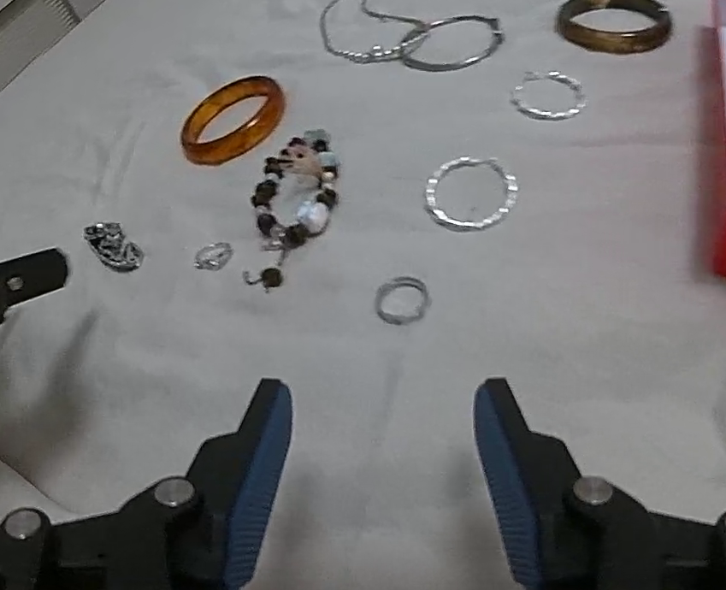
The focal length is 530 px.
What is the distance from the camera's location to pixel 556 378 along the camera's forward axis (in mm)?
165

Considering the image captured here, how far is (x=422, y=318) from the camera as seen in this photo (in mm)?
195

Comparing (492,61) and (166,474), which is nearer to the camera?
(166,474)

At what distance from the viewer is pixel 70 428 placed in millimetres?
216

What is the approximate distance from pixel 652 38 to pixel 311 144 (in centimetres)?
20.8

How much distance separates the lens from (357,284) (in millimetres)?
214

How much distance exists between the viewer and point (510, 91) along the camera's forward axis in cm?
25.7

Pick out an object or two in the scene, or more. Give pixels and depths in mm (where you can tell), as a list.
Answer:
- amber bangle (234, 120)
- brown bangle (615, 20)
- silver chain necklace (363, 29)
- silver watch (115, 245): 282 mm
- beaded bracelet (298, 191)

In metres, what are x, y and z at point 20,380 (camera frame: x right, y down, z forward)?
(-0.192, 0.051, 0.246)

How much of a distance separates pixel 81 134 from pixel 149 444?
33.0 centimetres

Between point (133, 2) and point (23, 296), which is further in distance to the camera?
point (133, 2)

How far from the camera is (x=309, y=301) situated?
217 mm

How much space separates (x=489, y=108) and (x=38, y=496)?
0.965ft

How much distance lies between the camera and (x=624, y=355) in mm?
161

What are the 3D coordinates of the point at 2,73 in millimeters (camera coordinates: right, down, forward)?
(-1045, -602, 1138)

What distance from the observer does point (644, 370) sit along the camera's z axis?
0.16 metres

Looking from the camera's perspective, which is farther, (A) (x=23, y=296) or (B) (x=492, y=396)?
(A) (x=23, y=296)

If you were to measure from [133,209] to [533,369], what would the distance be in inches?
9.84
